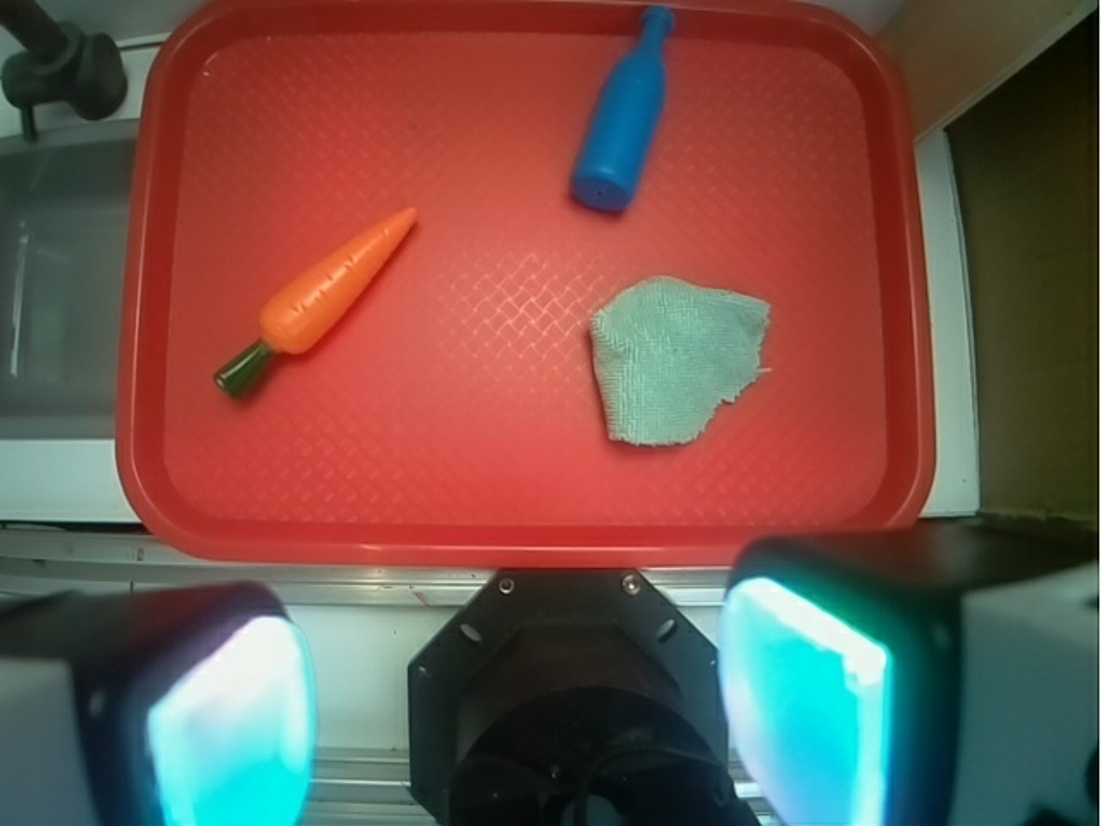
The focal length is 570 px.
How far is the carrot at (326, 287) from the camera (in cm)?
27.4
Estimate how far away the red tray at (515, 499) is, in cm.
28.7
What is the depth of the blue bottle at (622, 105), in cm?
29.0
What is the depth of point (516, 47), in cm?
29.3
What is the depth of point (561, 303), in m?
0.284
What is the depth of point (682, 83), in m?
0.294
